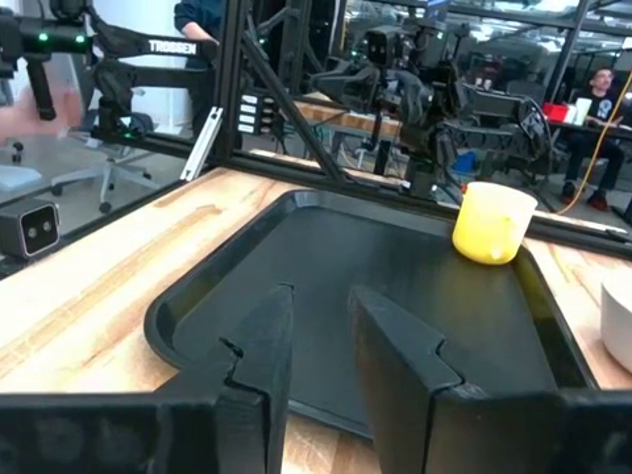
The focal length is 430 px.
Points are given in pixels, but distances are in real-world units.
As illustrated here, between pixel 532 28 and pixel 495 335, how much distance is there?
417.6 centimetres

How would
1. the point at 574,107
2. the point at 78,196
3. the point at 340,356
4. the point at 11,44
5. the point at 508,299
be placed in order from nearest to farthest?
the point at 340,356
the point at 508,299
the point at 11,44
the point at 78,196
the point at 574,107

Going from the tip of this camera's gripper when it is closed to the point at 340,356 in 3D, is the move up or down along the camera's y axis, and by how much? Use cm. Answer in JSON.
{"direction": "down", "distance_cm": 8.1}

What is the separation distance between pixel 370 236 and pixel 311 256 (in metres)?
0.12

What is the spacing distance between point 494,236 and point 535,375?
219 mm

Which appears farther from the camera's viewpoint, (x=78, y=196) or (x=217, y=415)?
(x=78, y=196)

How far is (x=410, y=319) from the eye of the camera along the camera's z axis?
8.7 cm

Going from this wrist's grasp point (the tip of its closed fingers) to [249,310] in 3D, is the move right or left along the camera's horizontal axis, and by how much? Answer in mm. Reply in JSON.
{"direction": "left", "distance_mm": 66}

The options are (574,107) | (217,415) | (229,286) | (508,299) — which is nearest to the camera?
(217,415)

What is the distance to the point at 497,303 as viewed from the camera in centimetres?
49.5

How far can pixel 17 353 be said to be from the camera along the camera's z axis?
295 millimetres

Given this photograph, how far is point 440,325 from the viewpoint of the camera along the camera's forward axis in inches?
16.88

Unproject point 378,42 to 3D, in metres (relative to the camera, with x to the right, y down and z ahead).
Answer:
(0.085, -0.264, 0.588)

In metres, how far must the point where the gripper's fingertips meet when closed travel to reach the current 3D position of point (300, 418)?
0.19

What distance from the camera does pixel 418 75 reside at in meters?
0.64

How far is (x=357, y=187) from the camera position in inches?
29.88

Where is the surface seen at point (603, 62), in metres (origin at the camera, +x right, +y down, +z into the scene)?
(2.422, -1.471, 3.738)

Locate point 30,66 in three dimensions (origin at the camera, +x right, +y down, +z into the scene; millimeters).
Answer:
(-448, -268, 641)

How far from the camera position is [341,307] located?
432 millimetres

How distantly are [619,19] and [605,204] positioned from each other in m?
1.55

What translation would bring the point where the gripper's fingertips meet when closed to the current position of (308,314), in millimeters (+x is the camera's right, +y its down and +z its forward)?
(-11, 55, 299)

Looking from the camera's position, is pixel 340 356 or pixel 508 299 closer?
pixel 340 356

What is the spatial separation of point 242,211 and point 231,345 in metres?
0.56

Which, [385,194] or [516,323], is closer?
[516,323]

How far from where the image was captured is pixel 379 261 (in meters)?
0.55

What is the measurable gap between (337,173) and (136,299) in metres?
0.47

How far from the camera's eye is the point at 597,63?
3745 mm
